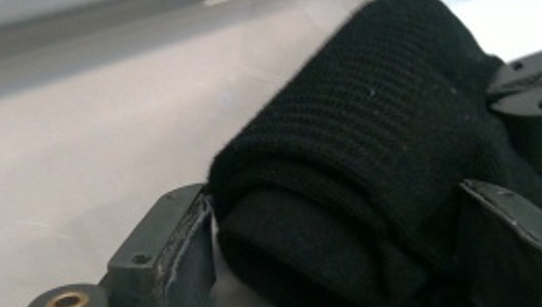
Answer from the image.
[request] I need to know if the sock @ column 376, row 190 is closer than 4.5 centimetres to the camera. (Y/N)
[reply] N.
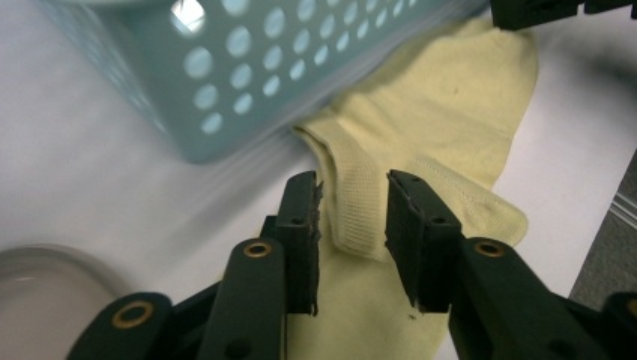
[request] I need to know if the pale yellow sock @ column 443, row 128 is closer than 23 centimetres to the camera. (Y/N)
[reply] Y.
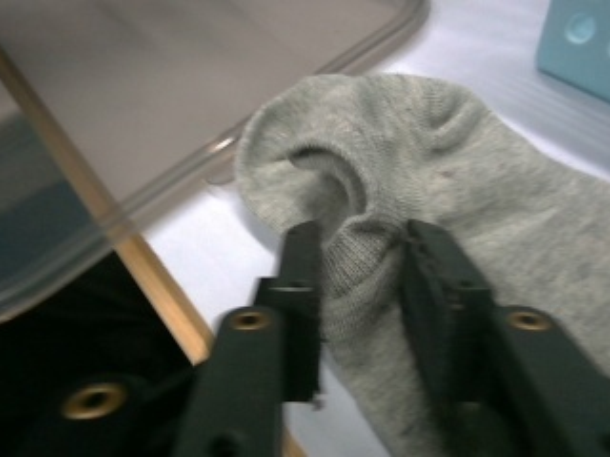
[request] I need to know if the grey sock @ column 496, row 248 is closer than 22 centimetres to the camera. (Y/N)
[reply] Y.
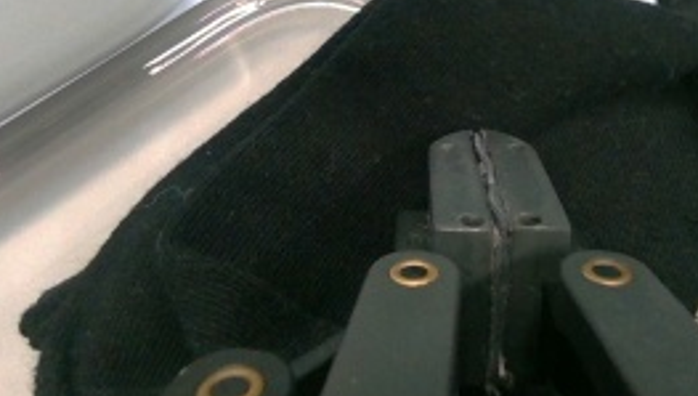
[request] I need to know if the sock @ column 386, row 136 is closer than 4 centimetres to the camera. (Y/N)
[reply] N.
